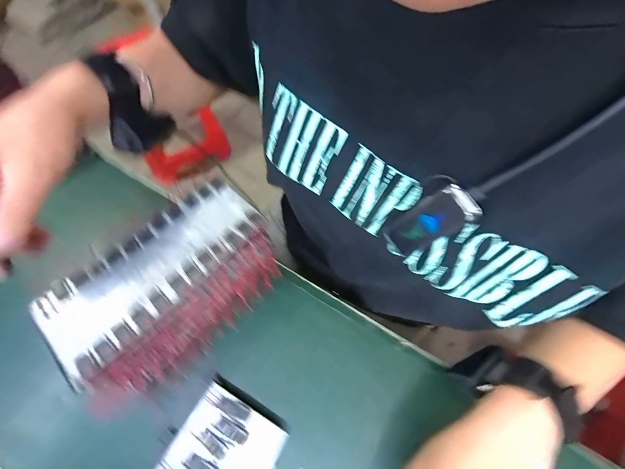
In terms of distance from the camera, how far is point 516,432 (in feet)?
0.717

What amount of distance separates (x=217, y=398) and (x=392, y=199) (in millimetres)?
250

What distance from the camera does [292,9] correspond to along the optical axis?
18.3 centimetres

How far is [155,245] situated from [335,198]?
0.177m

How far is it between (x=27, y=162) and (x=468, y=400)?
41.6cm

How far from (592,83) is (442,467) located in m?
0.273

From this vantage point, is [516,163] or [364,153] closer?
[516,163]

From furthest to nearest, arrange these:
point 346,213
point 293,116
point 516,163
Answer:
point 346,213 > point 293,116 > point 516,163

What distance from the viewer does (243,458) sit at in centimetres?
25.3

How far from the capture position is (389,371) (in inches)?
12.11

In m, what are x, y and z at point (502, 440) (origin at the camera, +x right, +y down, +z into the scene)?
(0.150, 0.163, 0.220)

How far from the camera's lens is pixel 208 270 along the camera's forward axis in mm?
262

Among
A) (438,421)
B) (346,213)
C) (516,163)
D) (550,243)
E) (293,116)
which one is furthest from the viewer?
(438,421)

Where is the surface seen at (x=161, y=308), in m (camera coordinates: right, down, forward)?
(-0.133, 0.065, 0.245)

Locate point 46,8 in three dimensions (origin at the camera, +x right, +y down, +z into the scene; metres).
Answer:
(-1.386, -1.181, 1.454)

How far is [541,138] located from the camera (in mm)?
141

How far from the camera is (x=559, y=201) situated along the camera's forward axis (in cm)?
16.1

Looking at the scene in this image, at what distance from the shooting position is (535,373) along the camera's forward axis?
9.37 inches

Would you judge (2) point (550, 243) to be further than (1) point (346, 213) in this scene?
No

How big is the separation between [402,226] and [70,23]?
7.517ft

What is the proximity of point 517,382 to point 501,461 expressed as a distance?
0.062m

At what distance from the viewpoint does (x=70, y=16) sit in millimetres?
1559

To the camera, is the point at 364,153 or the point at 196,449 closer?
the point at 364,153
